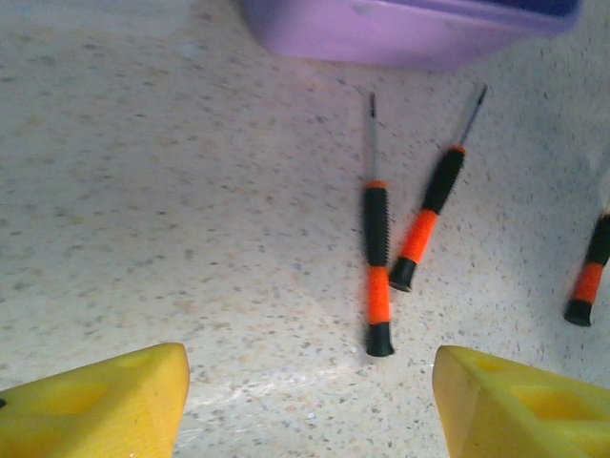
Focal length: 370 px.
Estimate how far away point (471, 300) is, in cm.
24.1
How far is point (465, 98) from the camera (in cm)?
24.0
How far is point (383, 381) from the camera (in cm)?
21.4
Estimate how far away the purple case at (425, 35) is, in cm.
17.3
